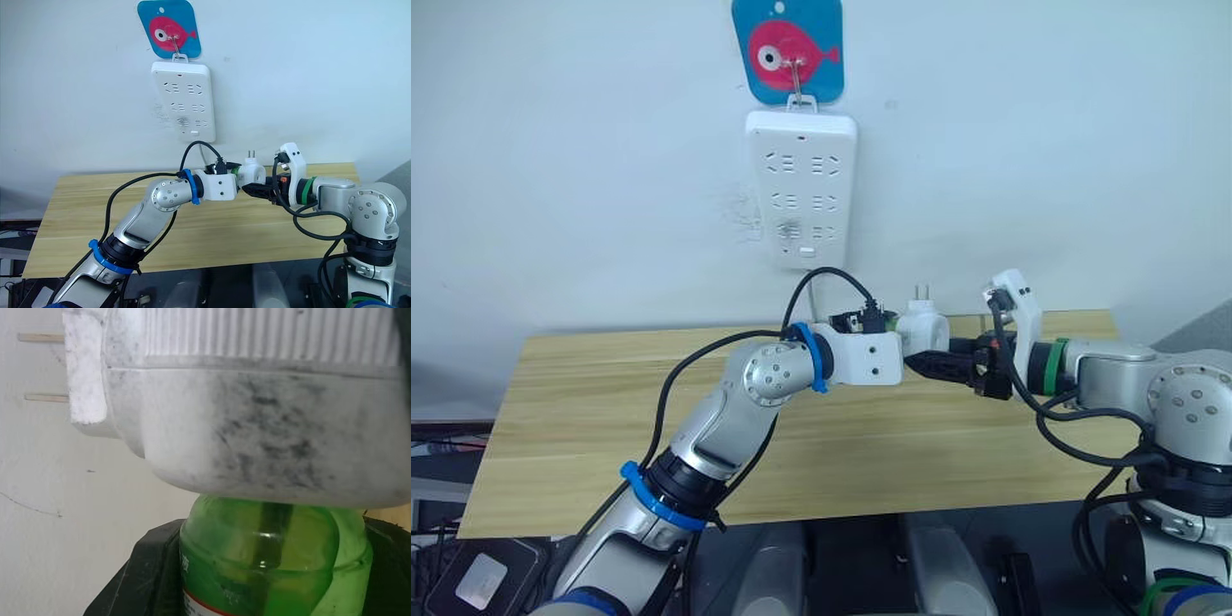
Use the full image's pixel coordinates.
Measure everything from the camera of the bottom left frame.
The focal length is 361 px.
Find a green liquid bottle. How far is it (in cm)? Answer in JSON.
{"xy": [269, 593], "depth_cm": 6.5}
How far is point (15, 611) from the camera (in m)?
0.167
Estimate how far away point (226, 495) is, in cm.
5.8
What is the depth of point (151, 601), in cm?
6.2
